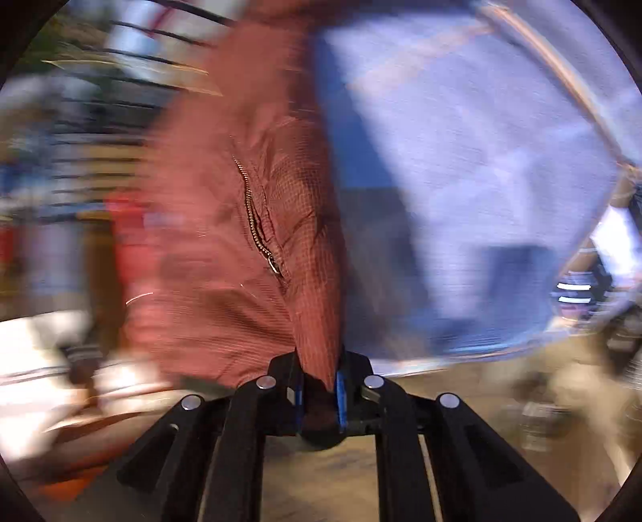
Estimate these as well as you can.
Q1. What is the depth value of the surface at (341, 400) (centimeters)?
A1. Maybe 7.6 centimeters.

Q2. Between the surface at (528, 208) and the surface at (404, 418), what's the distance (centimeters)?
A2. Estimated: 19.3 centimeters.

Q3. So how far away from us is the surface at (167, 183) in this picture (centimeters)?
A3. Estimated at 25.9 centimeters.

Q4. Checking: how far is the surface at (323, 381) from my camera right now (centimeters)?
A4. The surface at (323, 381) sits about 9.0 centimeters away.

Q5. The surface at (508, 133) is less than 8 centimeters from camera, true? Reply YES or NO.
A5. NO

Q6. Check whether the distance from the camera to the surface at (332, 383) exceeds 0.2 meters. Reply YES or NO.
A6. NO

